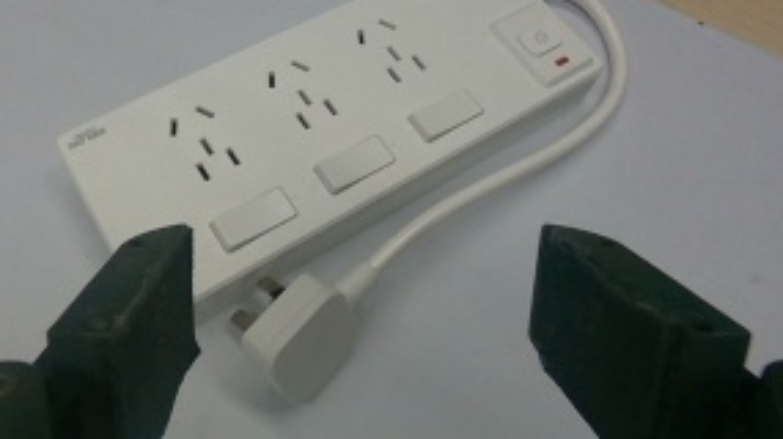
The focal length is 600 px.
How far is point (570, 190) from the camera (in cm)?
25.3
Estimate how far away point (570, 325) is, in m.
0.090
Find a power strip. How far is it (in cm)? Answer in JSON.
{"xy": [284, 144], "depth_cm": 22.8}
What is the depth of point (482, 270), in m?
0.237
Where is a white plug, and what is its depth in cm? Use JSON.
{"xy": [300, 336], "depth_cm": 18.8}
